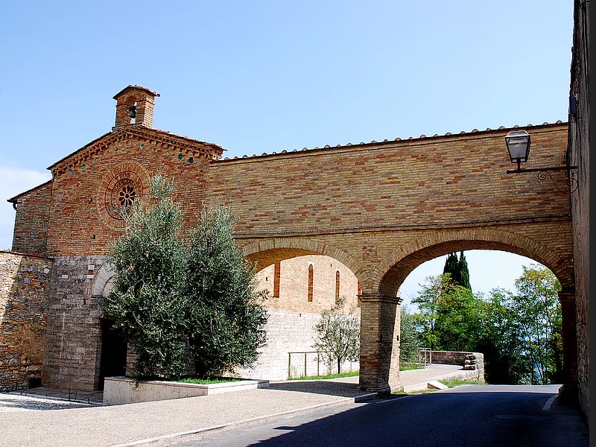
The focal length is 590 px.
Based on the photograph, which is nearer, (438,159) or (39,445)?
(39,445)

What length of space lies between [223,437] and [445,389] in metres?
12.7

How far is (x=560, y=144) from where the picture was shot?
13.8m

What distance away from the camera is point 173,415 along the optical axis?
9.89 meters

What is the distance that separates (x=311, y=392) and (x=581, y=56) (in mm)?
9824

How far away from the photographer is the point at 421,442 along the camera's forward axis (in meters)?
8.02

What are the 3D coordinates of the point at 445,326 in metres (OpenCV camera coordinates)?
(9.27, 6.50, 37.01)

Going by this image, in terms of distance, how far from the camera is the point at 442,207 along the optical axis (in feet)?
48.1

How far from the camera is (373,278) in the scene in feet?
49.5

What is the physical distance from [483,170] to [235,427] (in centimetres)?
880

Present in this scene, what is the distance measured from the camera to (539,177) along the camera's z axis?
13.8 metres

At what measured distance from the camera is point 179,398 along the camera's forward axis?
12.3 metres

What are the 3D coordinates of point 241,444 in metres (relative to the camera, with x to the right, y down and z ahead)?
(-0.74, 2.93, 7.83)

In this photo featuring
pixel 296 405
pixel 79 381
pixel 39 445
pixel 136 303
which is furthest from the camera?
pixel 79 381

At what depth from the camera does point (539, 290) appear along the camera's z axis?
111 ft

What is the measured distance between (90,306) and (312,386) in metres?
7.72

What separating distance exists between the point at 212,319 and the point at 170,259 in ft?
5.83

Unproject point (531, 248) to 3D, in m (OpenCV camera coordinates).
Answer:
(5.43, 0.58, 13.63)

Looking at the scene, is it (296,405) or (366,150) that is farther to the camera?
(366,150)

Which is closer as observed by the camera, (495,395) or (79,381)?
(495,395)

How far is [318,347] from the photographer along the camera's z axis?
75.4 ft

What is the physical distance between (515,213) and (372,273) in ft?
12.5

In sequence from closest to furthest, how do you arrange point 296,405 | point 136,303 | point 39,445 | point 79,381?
point 39,445
point 296,405
point 136,303
point 79,381
